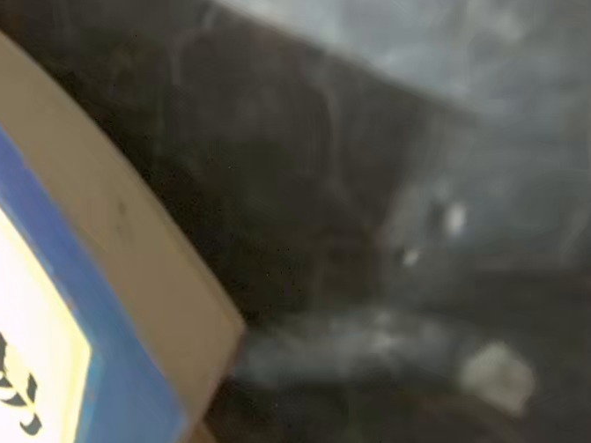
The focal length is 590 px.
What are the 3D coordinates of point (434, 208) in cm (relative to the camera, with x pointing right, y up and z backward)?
(1.4, 0.2, -7.4)

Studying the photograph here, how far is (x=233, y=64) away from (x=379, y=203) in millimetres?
24

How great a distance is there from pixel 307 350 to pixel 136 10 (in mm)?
50

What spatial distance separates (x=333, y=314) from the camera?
8.4 centimetres

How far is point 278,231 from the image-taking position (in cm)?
8.3

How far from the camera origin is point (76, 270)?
6.7 centimetres

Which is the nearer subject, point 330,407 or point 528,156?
point 528,156

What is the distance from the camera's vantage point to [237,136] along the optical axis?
0.080 m

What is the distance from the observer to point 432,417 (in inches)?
3.27

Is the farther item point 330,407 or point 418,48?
point 330,407

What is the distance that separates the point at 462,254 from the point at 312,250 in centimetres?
1.7

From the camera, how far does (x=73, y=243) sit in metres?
0.066

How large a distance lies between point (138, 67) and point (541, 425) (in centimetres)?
6.3

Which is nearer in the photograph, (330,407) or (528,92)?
(528,92)

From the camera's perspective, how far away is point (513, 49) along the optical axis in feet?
0.214

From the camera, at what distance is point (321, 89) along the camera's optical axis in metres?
0.074

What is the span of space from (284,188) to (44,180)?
1.22 inches

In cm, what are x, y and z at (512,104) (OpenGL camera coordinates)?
(2.0, 1.1, -6.7)

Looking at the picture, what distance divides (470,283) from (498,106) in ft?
0.061

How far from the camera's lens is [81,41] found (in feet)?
0.280

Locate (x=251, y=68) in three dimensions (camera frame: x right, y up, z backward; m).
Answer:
(-0.006, 0.018, -0.076)
